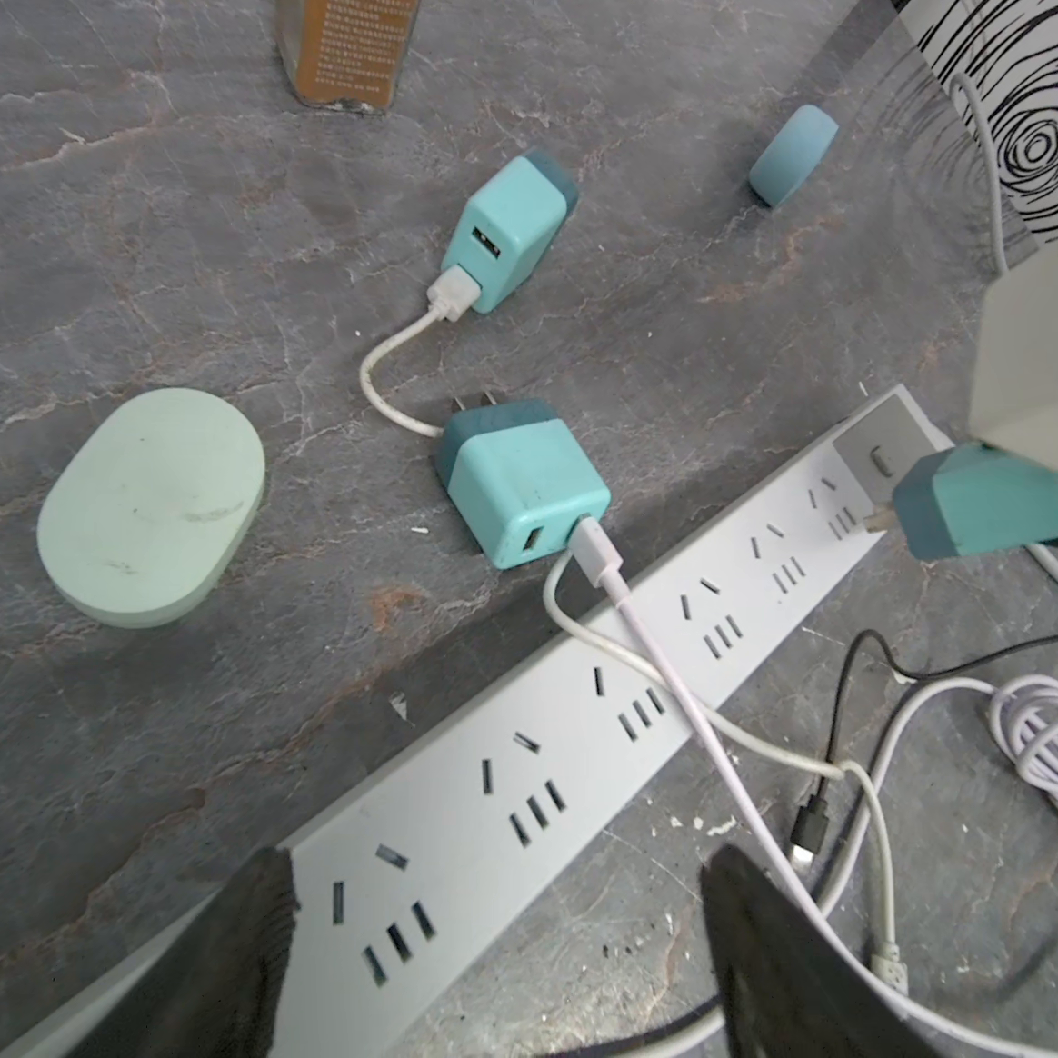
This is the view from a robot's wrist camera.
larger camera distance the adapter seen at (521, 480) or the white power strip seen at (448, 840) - The adapter
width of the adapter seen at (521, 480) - 44 millimeters
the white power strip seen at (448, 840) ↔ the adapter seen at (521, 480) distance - 94 millimeters
